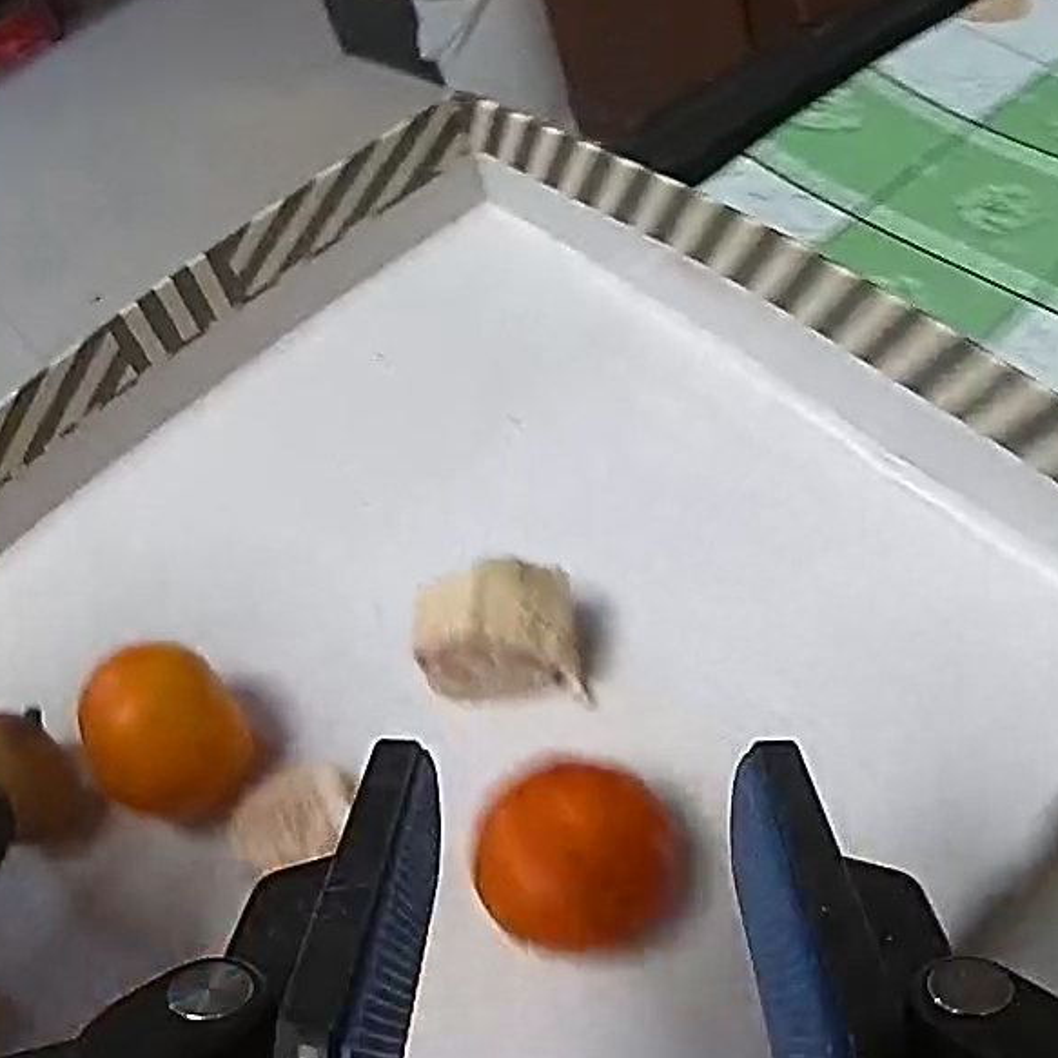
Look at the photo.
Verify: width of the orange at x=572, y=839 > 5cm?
No.
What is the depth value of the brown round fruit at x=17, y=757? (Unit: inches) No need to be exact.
Approximately 8in.
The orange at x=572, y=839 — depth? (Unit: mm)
Approximately 164mm.
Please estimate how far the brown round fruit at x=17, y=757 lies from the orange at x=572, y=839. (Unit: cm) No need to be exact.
Approximately 12cm.
